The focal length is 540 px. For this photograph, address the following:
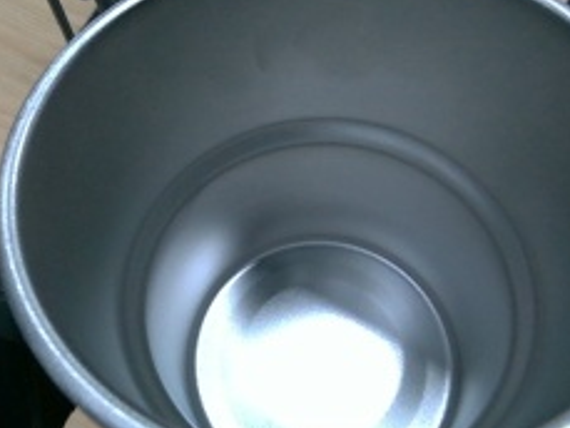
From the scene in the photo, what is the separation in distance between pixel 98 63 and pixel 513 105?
0.052 metres

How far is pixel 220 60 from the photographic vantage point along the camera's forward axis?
7.4cm

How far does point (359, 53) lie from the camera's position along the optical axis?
0.076m

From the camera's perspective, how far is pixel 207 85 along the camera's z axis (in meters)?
0.076

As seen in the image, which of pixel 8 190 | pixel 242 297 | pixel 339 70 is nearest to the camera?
pixel 8 190

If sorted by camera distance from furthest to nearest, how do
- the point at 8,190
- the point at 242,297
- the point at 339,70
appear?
the point at 242,297 > the point at 339,70 > the point at 8,190

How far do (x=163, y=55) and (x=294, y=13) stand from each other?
19mm

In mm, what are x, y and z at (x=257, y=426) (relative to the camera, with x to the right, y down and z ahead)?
(-5, 37, 96)

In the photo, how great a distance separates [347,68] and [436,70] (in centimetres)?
1.3

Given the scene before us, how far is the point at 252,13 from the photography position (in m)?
0.071

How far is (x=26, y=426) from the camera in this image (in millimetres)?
69

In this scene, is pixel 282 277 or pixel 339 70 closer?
pixel 339 70

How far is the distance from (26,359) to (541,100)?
7.0cm

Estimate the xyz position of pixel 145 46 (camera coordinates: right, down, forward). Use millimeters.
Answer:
(-18, -21, 67)

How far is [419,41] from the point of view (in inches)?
2.82

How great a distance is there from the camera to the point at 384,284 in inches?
4.09

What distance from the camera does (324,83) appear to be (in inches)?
3.14

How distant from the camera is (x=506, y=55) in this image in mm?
66

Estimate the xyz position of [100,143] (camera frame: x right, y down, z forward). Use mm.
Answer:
(-23, -9, 68)

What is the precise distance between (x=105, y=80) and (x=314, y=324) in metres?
0.060

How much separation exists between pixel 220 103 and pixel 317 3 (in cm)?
2.0

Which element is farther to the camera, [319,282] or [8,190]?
[319,282]

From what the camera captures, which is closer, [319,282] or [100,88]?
[100,88]
